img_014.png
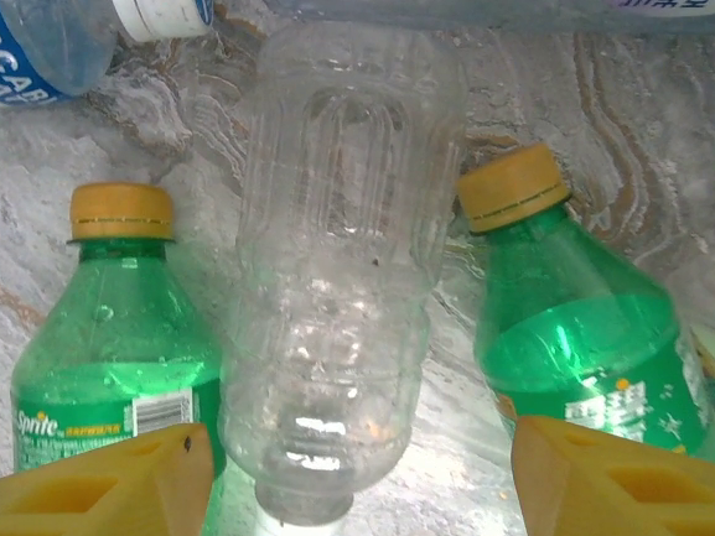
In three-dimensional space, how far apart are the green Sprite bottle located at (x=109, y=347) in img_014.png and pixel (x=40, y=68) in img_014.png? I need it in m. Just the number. 0.077
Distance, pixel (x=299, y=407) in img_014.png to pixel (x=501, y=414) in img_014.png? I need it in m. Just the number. 0.066
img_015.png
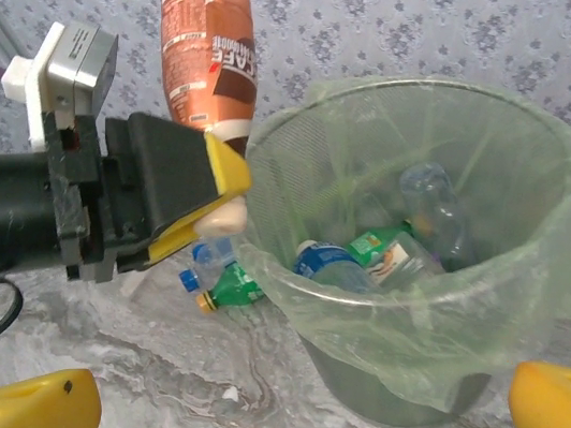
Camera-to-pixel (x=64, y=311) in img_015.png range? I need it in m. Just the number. 0.682
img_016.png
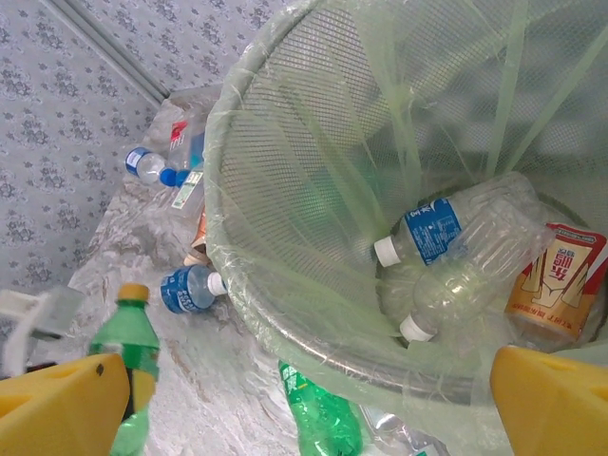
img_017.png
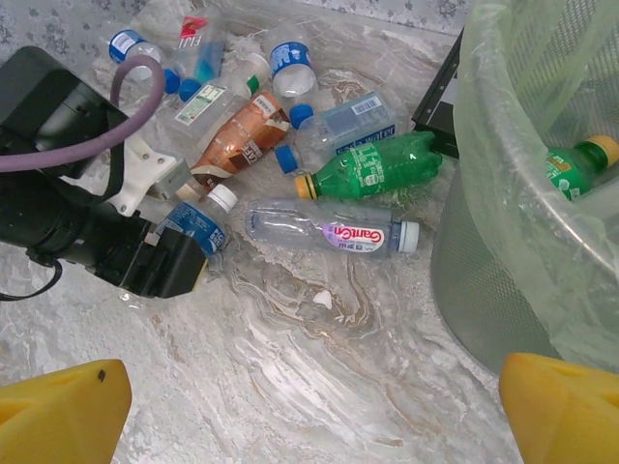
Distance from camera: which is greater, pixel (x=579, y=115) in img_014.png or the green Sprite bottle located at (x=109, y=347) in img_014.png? pixel (x=579, y=115) in img_014.png
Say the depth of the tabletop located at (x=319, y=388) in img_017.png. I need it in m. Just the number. 0.371
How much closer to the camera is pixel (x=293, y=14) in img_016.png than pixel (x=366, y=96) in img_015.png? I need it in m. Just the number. 0.175
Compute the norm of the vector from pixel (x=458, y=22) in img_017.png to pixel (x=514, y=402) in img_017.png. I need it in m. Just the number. 0.597
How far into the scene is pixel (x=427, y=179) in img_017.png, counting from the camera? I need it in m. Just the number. 0.426
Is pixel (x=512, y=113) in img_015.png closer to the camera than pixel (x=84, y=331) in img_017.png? Yes
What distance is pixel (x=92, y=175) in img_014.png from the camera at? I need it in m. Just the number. 0.174
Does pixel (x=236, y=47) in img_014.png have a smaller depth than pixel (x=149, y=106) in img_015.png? Yes
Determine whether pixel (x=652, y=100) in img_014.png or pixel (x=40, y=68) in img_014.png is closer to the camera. pixel (x=40, y=68) in img_014.png
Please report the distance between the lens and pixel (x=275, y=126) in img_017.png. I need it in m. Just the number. 0.464
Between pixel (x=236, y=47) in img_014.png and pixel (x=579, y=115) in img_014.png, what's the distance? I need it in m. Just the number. 0.127
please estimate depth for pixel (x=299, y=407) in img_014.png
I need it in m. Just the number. 0.137
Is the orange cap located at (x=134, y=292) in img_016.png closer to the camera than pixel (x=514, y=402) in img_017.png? No
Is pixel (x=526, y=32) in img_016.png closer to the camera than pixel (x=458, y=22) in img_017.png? Yes
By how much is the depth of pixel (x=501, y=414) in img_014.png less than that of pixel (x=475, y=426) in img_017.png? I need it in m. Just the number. 0.185
